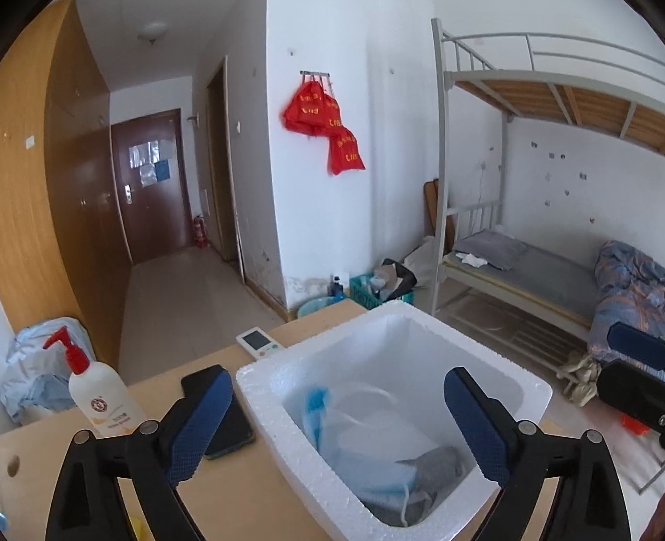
Say the depth of the wooden table seen at (228, 508). Measure in meters. Leave out the unit. 0.196
How much larger is the depth of the point at (136, 115) than that of the white remote seen at (259, 342)? Measure in meters. Leave out the unit. 2.076
camera to the foam box seen at (263, 383) distance pls
Measure in meters. Leave out the unit. 0.177
In this picture, how far from the camera is the point at (275, 254)? Measure in meters. Leave out the unit. 1.676
the depth at the point at (268, 384)? Measure in meters. Leave out the unit. 0.176
More than 7 metres between the camera and the point at (146, 265)? Reply YES or NO. NO
Estimate the real-world distance between the white remote seen at (259, 342) and the foam box seen at (263, 383). Measure in meters. Leave out the unit. 0.282
Does the point at (158, 362) sit beyond the 0.99 metres mark from the camera? Reply YES or NO. YES
